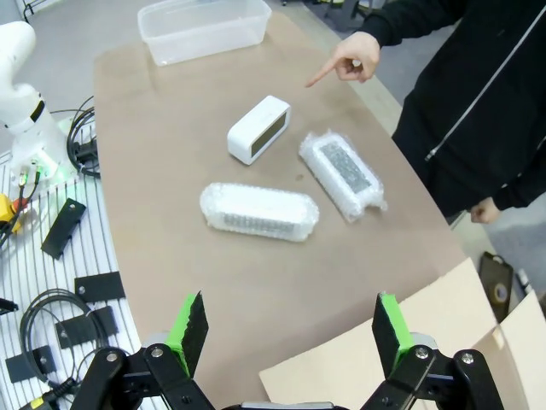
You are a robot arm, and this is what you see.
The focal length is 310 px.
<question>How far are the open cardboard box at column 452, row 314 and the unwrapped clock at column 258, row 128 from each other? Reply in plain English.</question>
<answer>About 42.7 cm.</answer>
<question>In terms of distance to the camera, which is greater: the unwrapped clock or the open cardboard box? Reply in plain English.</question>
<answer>It would be the unwrapped clock.</answer>
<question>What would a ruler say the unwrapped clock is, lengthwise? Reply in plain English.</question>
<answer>14.2 cm end to end.</answer>
